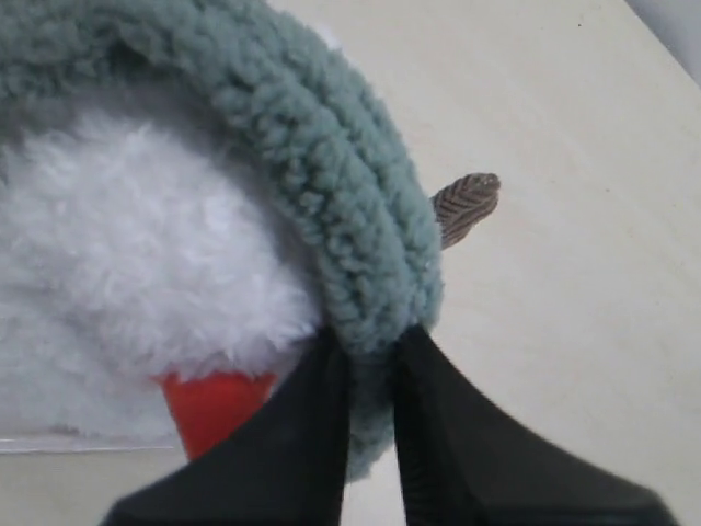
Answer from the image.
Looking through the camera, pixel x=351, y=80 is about 96 mm away.
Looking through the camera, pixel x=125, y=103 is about 96 mm away.
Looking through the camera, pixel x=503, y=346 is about 355 mm away.
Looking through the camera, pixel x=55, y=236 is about 101 mm away.
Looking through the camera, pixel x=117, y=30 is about 86 mm away.
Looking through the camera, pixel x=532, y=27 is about 420 mm away.
